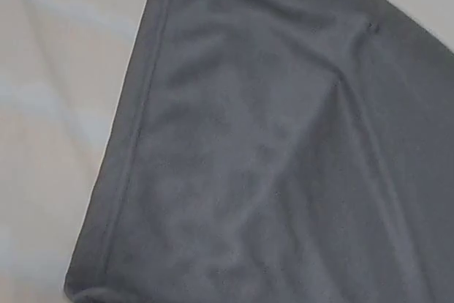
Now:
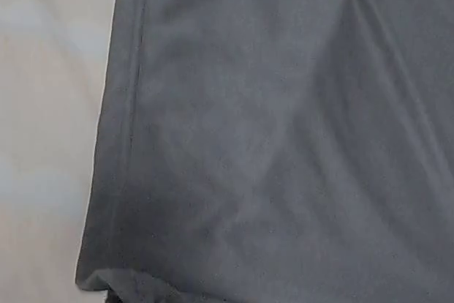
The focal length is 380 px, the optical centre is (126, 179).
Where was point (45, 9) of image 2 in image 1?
[56, 92]
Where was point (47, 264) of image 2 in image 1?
out of view
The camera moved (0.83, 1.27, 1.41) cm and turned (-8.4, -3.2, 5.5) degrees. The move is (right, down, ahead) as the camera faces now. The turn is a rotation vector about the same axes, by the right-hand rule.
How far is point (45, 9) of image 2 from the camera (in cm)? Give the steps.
Same point in image 1: (56, 92)
Lens distortion: too large to triangulate
Depth ~ 17.8 cm
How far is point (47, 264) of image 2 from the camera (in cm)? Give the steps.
Same point in image 1: out of view, so can't triangulate
Depth ~ 16.4 cm
